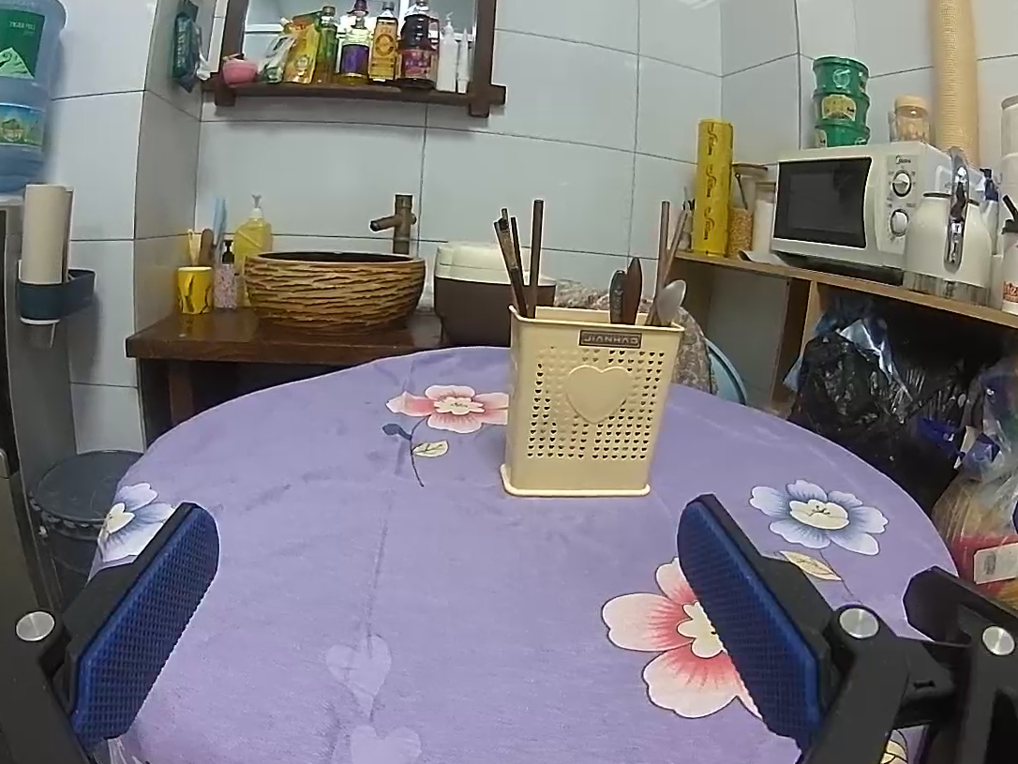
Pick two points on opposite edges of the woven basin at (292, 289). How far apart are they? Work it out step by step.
Actual span ~ 14.0 cm
Edges: (333, 327), (335, 252)
Apparent span = sqrt((335 - 333)**2 + (327 - 252)**2) = 75 px
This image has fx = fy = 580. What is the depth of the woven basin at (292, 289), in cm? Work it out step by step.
Depth = focal length * actual span / apparent span = 580 * 14.0 / 75 = 108.3 cm
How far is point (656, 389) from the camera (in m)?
0.463
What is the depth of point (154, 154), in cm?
104.0
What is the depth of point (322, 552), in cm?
37.2
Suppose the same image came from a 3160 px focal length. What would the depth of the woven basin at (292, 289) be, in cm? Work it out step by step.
Depth = focal length * actual span / apparent span = 3160 * 14.0 / 75 = 589.9 cm
